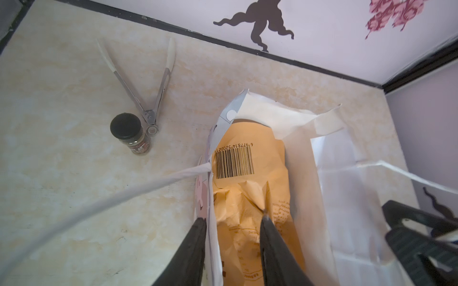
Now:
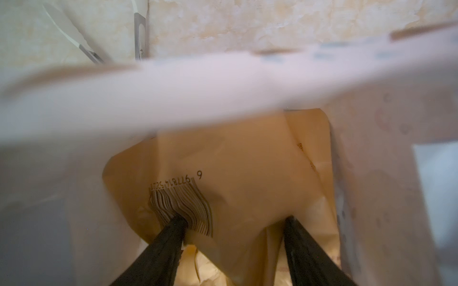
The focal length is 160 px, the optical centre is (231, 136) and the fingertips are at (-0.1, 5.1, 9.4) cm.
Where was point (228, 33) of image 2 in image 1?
[221, 97]
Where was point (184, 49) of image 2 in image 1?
[192, 98]
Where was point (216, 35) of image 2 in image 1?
[214, 96]
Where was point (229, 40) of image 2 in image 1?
[222, 101]
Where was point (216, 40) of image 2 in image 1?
[214, 99]
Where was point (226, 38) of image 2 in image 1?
[220, 100]
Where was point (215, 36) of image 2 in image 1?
[213, 97]
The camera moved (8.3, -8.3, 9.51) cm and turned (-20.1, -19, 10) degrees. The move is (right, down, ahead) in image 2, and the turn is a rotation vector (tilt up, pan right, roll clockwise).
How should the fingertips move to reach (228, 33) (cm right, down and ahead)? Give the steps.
Same point in image 1: (221, 97)
Lens distortion: small
Without the rotation = (221, 97) rotated by (20.1, 19, -10) degrees = (265, 24)
Parallax in x = 265 − 228 = 37 px
Pixels from centre = 265 − 231 = 34 px
Depth = (focal length × move right − pixels from centre × move ahead) / parallax = (160 × 8.3 − 34 × 9.51) / 37 = (1328 − 323.34) / 37 = 1004.66 / 37 = 27.2 cm
Right of the camera ≈ -0.5 cm
Down from the camera ≈ -16.4 cm
Offset = (right, down, depth) − fingertips = (-0.5, -16.4, 27.2) − (-0.1, 5.1, 9.4) = (-0.4, -21.5, 17.8) cm
Would the fingertips close on that exact spot? no
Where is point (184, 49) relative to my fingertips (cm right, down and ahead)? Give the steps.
Same point in image 1: (192, 98)
Lens distortion: small
Without the rotation = (192, 98) rotated by (20.1, 19, -10) degrees = (232, 37)
Parallax in x = 232 − 184 = 48 px
Pixels from centre = 232 − 231 = 1 px
Depth = (focal length × move right − pixels from centre × move ahead) / parallax = (160 × 8.3 − 1 × 9.51) / 48 = (1328 − 9.51) / 48 = 1318.49 / 48 = 27.5 cm
Right of the camera ≈ -8.0 cm
Down from the camera ≈ -14.0 cm
Offset = (right, down, depth) − fingertips = (-8.0, -14.0, 27.5) − (-0.1, 5.1, 9.4) = (-7.9, -19.1, 18.1) cm
Would the fingertips close on that exact spot? no
